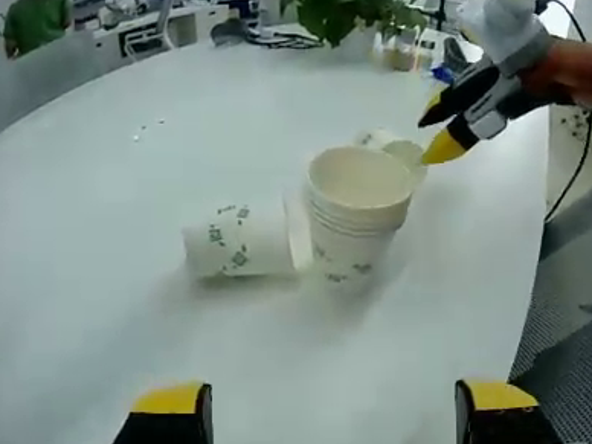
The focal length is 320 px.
- Were the white paper cup near [241, 243] and the top cup near [360, 186] swapped, would the camera then see the white paper cup near [241, 243] to the right or left of the top cup near [360, 186]? Answer in JSON.
- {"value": "right"}
- If the image is turned a quarter turn counterclockwise, does the white paper cup near [241, 243] end up higher or lower than the top cup near [360, 186]? Answer in JSON.
- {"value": "lower"}
